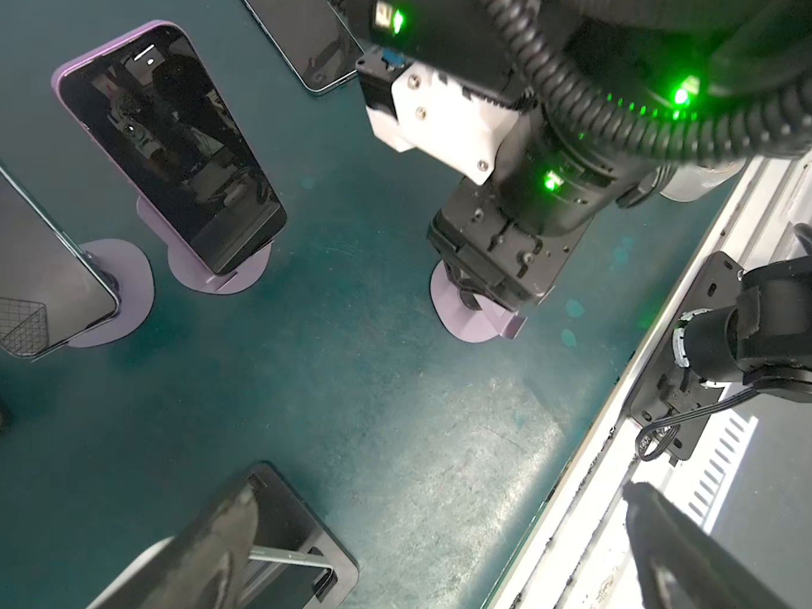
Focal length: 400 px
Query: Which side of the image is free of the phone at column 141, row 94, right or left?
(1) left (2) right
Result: (2)
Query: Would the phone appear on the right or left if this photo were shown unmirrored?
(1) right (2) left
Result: (2)
